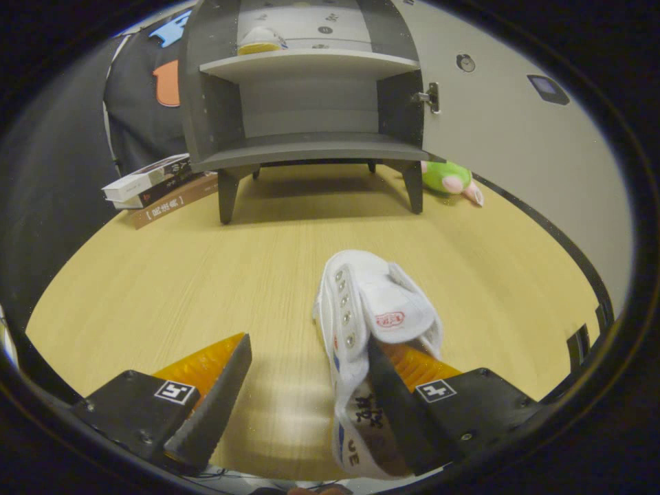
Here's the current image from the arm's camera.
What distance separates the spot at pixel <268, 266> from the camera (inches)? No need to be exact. Roughly 10 inches from the viewpoint.
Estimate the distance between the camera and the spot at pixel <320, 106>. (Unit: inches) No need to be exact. Estimated at 17 inches.
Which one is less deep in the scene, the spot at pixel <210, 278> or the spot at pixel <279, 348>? Should be the spot at pixel <279, 348>.
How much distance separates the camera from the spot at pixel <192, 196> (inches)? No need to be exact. 17 inches, roughly.
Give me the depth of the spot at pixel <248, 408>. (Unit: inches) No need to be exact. It's roughly 4 inches from the lens.
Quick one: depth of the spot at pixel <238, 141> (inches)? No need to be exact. Around 15 inches.
